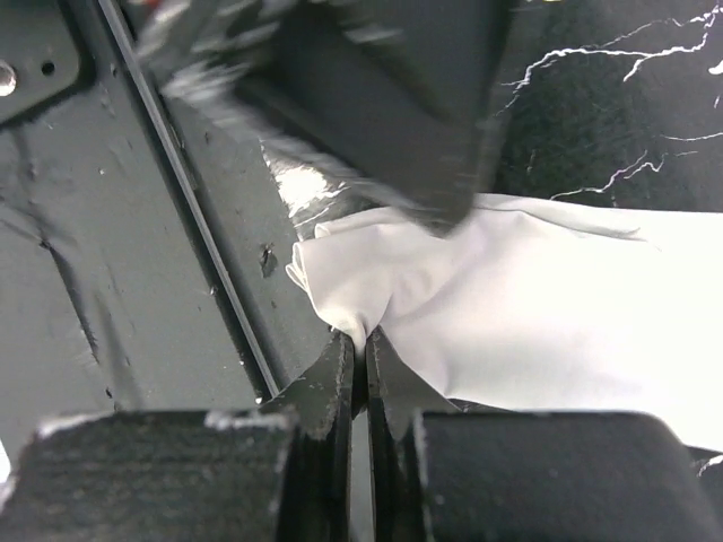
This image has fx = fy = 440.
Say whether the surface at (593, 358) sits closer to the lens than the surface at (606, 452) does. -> no
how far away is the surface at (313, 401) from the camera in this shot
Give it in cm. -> By my estimate, the surface at (313, 401) is 8.2 cm from the camera.
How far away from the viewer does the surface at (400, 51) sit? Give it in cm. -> By my estimate, the surface at (400, 51) is 7.8 cm from the camera.
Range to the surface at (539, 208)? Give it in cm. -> The distance between the lens and the surface at (539, 208) is 17.3 cm.
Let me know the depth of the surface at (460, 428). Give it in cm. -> The surface at (460, 428) sits 3.4 cm from the camera.
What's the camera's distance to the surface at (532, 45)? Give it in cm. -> The picture puts the surface at (532, 45) at a depth of 17.6 cm.
